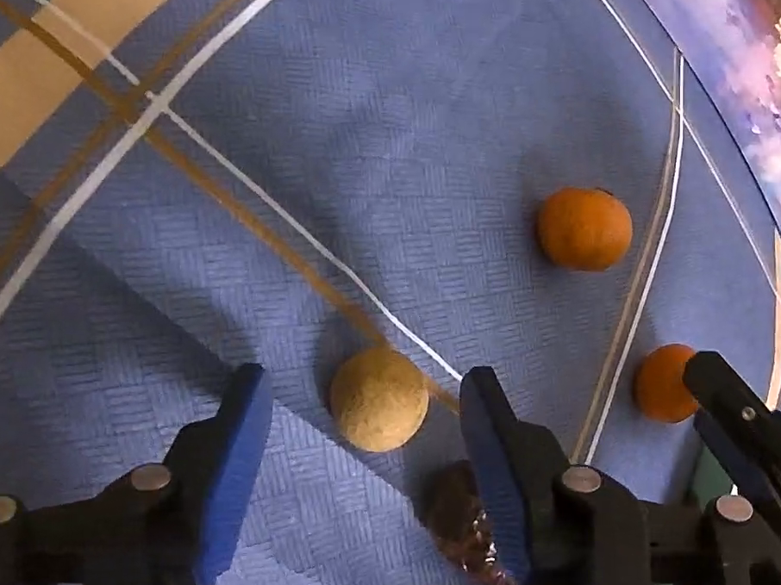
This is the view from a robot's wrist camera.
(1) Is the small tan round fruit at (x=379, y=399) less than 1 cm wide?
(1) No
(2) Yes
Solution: 1
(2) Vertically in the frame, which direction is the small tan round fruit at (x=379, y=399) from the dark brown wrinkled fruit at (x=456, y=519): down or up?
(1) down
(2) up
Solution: 2
